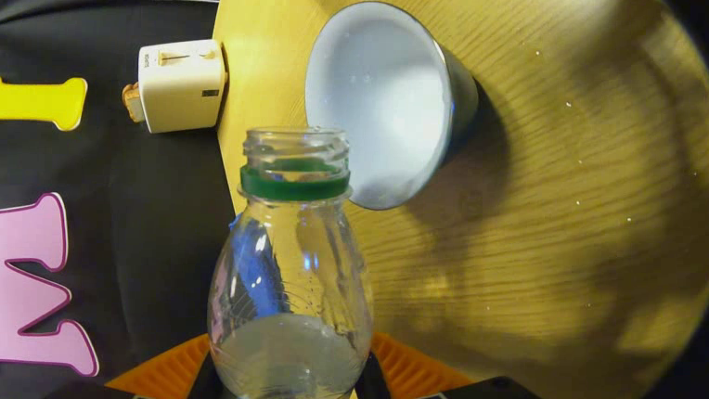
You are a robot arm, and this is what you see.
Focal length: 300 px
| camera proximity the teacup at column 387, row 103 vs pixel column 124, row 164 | The teacup at column 387, row 103 |
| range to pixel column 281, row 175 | 0.083 m |
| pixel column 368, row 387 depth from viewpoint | 0.086 m |
